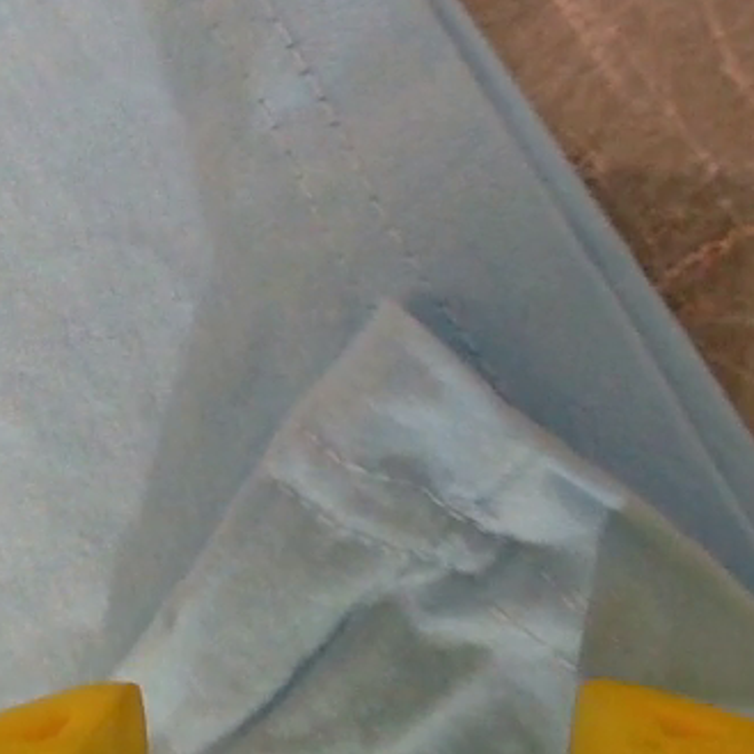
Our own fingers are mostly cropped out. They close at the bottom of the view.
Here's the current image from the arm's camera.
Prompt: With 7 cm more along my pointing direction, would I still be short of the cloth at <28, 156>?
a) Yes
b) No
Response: b) No

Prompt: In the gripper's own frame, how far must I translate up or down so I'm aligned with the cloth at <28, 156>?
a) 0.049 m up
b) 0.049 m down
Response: a) 0.049 m up

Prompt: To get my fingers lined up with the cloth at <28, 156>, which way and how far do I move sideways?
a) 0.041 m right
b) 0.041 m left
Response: b) 0.041 m left

